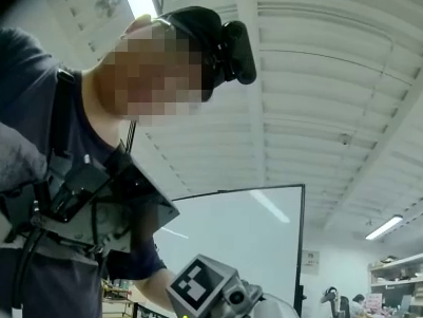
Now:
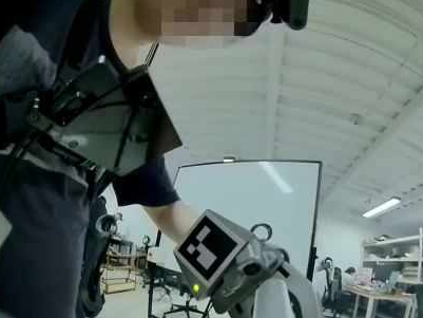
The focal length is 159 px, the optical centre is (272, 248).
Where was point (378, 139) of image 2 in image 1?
[370, 157]
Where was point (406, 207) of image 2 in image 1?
[410, 224]
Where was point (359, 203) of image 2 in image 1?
[360, 226]
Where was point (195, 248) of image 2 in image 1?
moved
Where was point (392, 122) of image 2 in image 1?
[382, 135]
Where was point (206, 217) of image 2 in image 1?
moved
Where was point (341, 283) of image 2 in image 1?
[349, 314]
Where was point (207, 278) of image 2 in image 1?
moved
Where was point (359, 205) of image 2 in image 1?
[360, 228]
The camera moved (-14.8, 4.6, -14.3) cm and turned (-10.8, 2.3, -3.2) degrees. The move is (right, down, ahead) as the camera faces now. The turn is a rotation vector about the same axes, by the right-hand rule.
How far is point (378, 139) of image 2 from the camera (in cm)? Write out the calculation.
Match in image 1: (370, 157)
Lens distortion: too large to triangulate
Depth ≈ 171.8 cm
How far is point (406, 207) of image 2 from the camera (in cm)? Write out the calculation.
Match in image 1: (410, 224)
Lens distortion: too large to triangulate
Depth ≈ 318.0 cm
